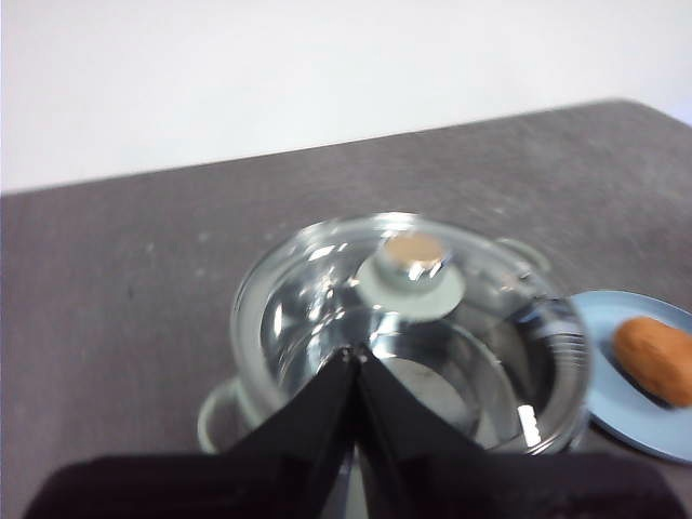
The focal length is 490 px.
[request] Looking at this photo, what's the depth of pixel (x=511, y=16)? A rough figure will do.
[reply] The camera is 81 cm from pixel (x=511, y=16).
[request] Looking at this photo, what's the depth of pixel (x=508, y=96)? A rough figure will do.
[reply] The camera is 93 cm from pixel (x=508, y=96).
[request] Looking at this photo, what's the depth of pixel (x=42, y=324)? A rough figure will do.
[reply] The camera is 51 cm from pixel (x=42, y=324).
